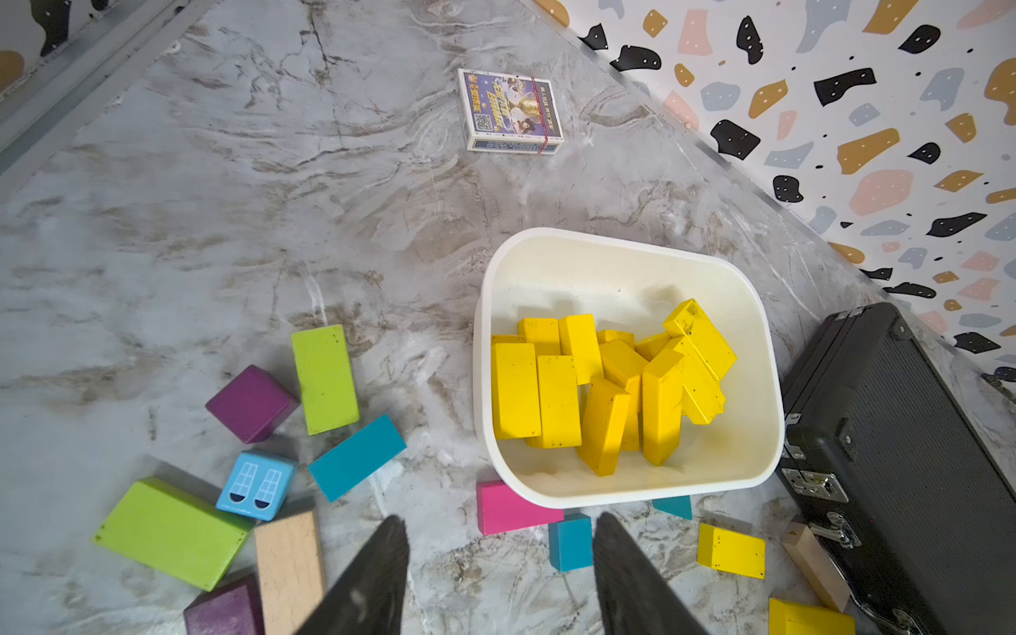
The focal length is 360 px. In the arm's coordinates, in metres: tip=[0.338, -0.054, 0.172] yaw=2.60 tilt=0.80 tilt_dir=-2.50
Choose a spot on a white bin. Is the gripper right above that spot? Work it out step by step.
White bin: pixel (555, 274)
Spot straight below the gripper: (417, 471)
Gap right in the picture ≈ 0.097 m
Gap up in the picture ≈ 0.135 m
Picture right, in the arm's axes = (cos(yaw), sin(yaw)) = (cos(2.60), sin(2.60)) = (-0.857, 0.516)
Picture up, in the arm's axes = (-sin(yaw), cos(yaw)) = (-0.516, -0.857)
Move = gap right × picture right + gap up × picture up = 0.097 × (-0.857, 0.516) + 0.135 × (-0.516, -0.857) = (-0.153, -0.066) m
Target = tip + move = (0.338, -0.054) + (-0.153, -0.066) = (0.185, -0.120) m
Length of the move = √((-0.153)² + (-0.066)²) = 0.167 m
Lined up (within 0.02 m)? 0.167 ≥ 0.02, so no
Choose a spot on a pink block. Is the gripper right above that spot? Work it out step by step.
Pink block: pixel (506, 512)
Spot straight below the gripper: (417, 471)
Gap right in the picture ≈ 0.058 m
Gap up in the picture ≈ -0.026 m
Picture right, in the arm's axes = (cos(yaw), sin(yaw)) = (cos(2.60), sin(2.60)) = (-0.857, 0.516)
Picture up, in the arm's axes = (-sin(yaw), cos(yaw)) = (-0.516, -0.857)
Move = gap right × picture right + gap up × picture up = 0.058 × (-0.857, 0.516) + (-0.026) × (-0.516, -0.857) = (-0.036, 0.052) m
Target = tip + move = (0.338, -0.054) + (-0.036, 0.052) = (0.302, -0.002) m
Length of the move = √((-0.036)² + 0.052²) = 0.063 m
Lined up (within 0.02 m)? 0.063 ≥ 0.02, so no
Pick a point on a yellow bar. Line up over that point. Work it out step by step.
Yellow bar: pixel (555, 366)
Spot straight below the gripper: (417, 471)
Gap right in the picture ≈ 0.087 m
Gap up in the picture ≈ 0.064 m
Picture right, in the arm's axes = (cos(yaw), sin(yaw)) = (cos(2.60), sin(2.60)) = (-0.857, 0.516)
Picture up, in the arm's axes = (-sin(yaw), cos(yaw)) = (-0.516, -0.857)
Move = gap right × picture right + gap up × picture up = 0.087 × (-0.857, 0.516) + 0.064 × (-0.516, -0.857) = (-0.108, -0.010) m
Target = tip + move = (0.338, -0.054) + (-0.108, -0.010) = (0.230, -0.064) m
Length of the move = √((-0.108)² + (-0.010)²) = 0.108 m
Lined up before the move (within 0.02 m)? 0.108 ≥ 0.02, so no
